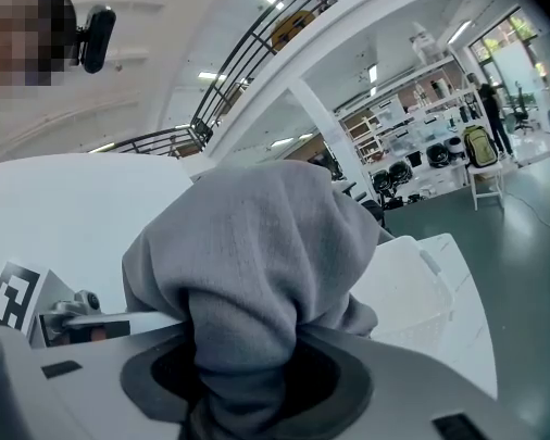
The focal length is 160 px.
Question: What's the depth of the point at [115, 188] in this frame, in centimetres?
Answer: 88.0 centimetres.

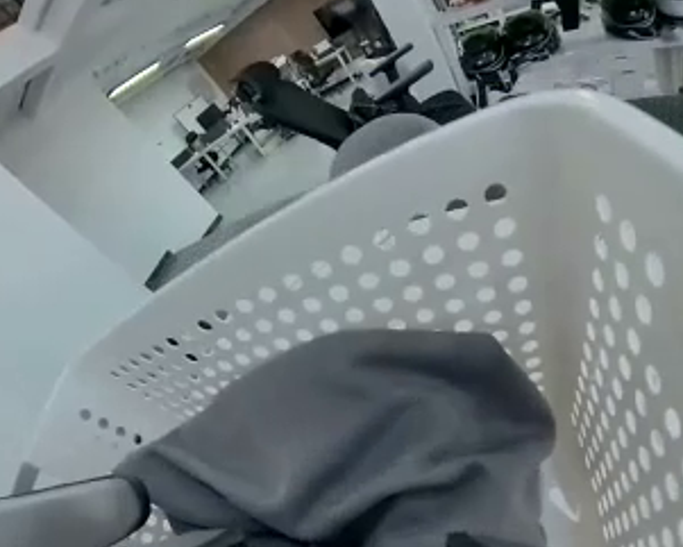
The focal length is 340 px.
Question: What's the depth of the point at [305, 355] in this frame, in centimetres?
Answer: 17.1 centimetres.

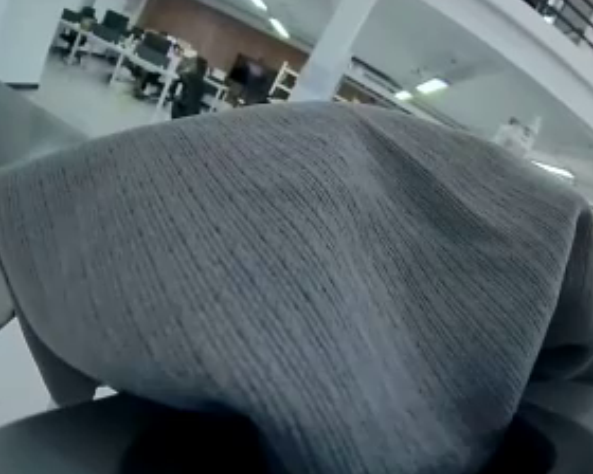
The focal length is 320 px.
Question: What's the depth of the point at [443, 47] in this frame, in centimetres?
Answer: 308.0 centimetres.

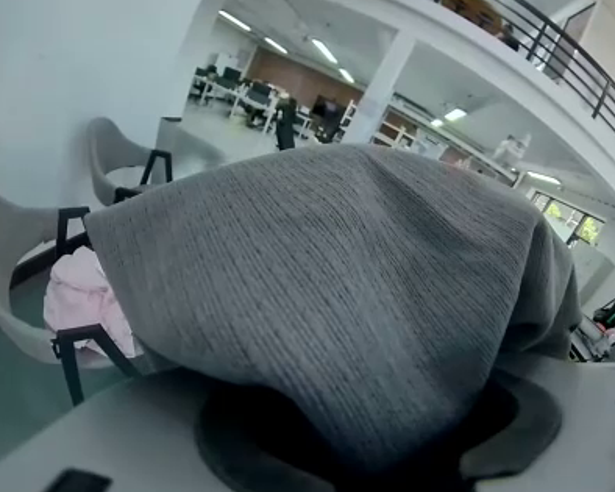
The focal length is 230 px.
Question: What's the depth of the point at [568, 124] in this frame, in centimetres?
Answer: 146.1 centimetres.

